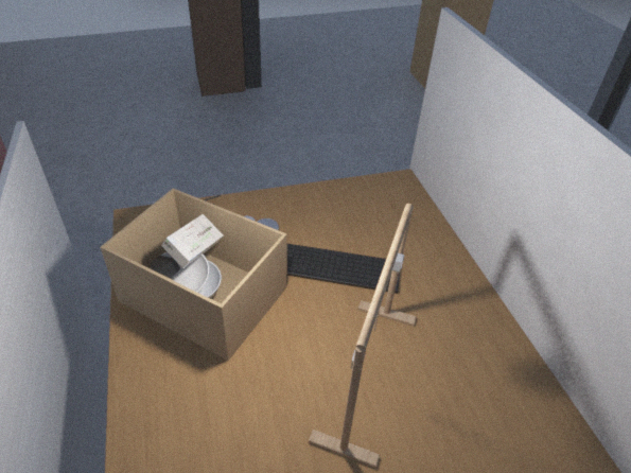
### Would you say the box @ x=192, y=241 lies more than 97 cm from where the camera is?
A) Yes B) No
A

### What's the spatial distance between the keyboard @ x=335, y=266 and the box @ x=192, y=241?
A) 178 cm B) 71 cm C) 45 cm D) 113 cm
C

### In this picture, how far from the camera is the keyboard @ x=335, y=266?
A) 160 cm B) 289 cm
A

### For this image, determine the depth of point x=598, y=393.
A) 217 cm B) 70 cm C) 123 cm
C

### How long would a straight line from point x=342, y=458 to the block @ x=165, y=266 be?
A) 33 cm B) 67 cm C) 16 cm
B

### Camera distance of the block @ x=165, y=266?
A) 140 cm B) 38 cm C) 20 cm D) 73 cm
A

